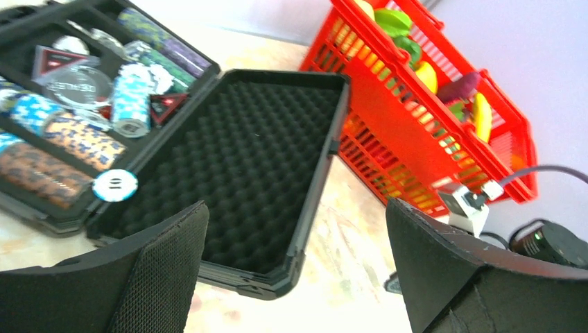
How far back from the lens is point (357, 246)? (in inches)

Roughly 21.1 in from the viewpoint.

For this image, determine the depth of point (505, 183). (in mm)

Its depth is about 412 mm.

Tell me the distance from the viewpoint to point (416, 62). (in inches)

Maybe 26.5 in.

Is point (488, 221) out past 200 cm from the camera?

no

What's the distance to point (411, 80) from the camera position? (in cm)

Somewhere near 44.2 cm.

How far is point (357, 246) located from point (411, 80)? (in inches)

Approximately 11.5 in.

